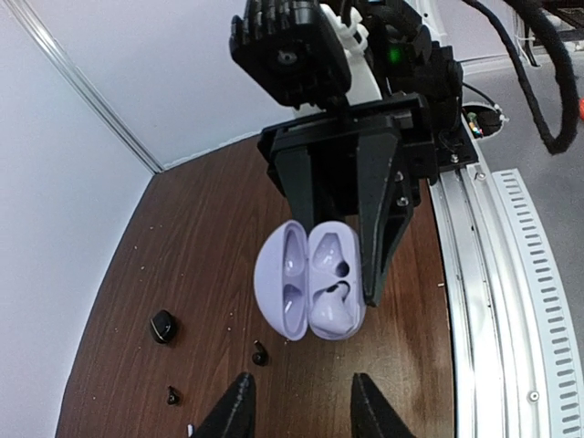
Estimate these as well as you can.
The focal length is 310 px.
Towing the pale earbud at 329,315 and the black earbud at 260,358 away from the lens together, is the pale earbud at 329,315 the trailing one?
yes
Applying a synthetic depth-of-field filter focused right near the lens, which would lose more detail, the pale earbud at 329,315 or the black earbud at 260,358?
the black earbud
